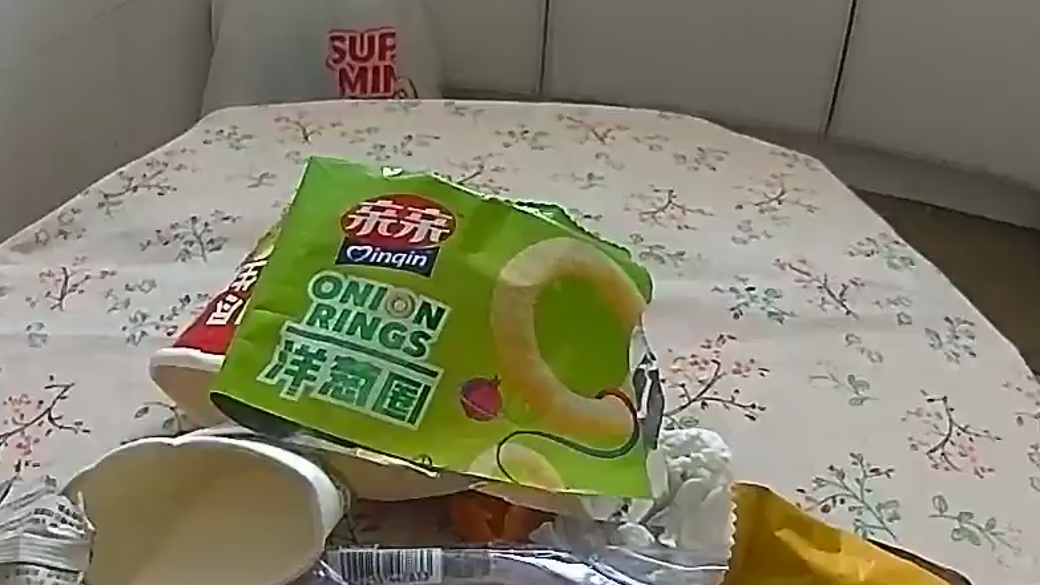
[request] Tell me which is smaller in real life, the white paper cup at (200, 512) or the green snack bag at (422, 321).
[reply] the white paper cup
[request] right or left: where does the white paper cup at (200, 512) have to go to get to the green snack bag at (422, 321)?
[reply] right
